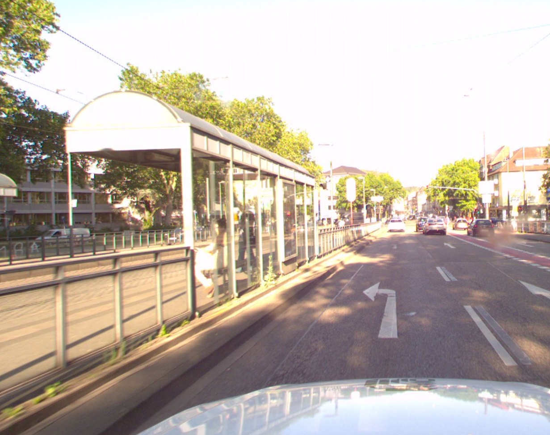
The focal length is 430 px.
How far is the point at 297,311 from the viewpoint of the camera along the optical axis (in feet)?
24.1

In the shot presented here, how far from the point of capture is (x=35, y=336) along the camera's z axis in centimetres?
584

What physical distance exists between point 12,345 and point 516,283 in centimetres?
869

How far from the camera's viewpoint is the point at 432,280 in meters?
9.82

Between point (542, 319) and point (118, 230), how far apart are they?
78352 millimetres

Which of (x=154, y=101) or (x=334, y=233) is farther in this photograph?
(x=334, y=233)

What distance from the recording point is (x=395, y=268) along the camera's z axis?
42.1 ft

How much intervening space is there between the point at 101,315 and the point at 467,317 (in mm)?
5142

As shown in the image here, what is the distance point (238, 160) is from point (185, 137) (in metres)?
1.71

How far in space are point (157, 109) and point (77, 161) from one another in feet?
120

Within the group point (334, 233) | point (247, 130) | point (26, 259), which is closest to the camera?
point (334, 233)

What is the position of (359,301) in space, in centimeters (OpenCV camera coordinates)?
(157, 152, 776)

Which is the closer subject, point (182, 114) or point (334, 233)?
point (182, 114)

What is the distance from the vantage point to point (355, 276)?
11.4 m

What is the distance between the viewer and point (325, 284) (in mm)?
10221

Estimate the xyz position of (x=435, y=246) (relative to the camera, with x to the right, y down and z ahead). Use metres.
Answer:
(8.70, 1.58, 22.22)

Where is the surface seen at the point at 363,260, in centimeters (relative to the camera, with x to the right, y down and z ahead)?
(329, 158, 1567)

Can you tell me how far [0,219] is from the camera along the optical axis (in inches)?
1480

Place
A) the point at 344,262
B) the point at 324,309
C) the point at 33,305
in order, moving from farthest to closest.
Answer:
the point at 344,262 → the point at 33,305 → the point at 324,309

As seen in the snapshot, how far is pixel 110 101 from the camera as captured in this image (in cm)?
650

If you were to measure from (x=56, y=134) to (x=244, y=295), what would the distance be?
3391cm

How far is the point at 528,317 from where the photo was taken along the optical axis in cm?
575
